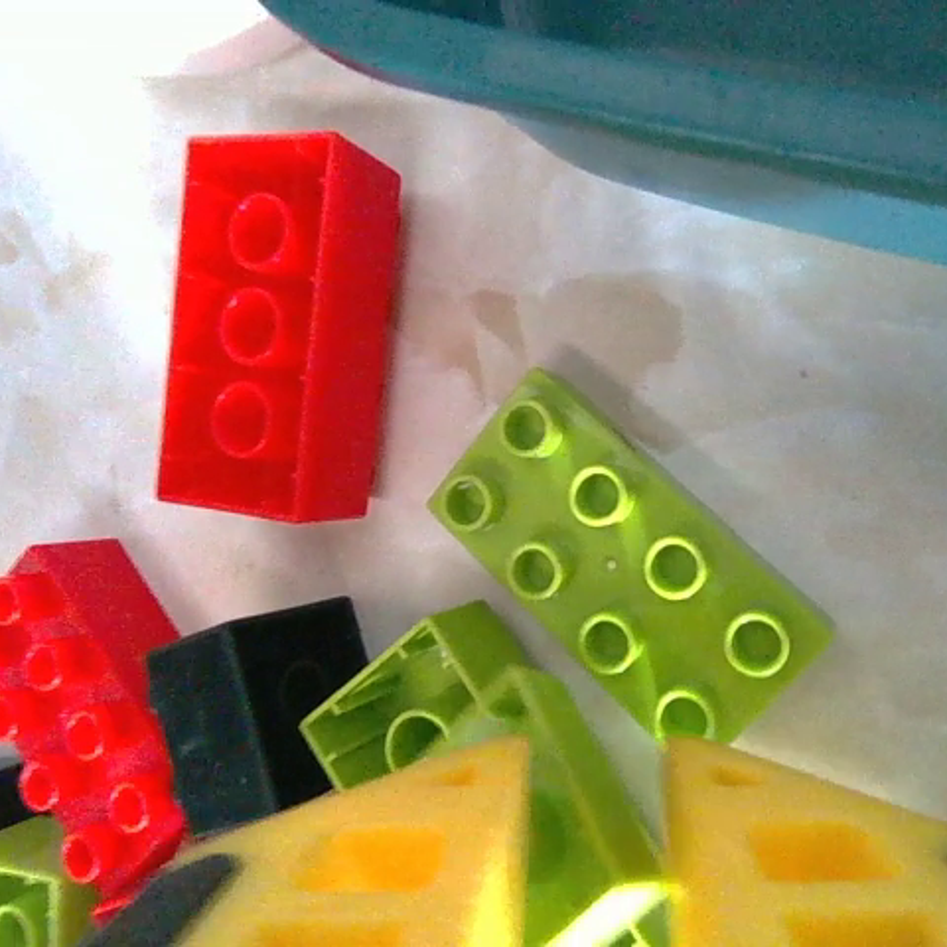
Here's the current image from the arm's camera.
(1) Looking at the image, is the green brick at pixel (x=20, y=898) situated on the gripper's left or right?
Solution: The green brick at pixel (x=20, y=898)? left.
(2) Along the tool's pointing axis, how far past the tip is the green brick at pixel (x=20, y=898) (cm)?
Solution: Something like 3.3 centimetres.
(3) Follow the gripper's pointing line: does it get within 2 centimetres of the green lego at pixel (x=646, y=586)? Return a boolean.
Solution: true
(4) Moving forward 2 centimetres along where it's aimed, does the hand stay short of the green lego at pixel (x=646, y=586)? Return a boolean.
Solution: true
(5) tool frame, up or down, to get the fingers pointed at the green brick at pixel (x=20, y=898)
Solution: It's down in the gripper's frame.
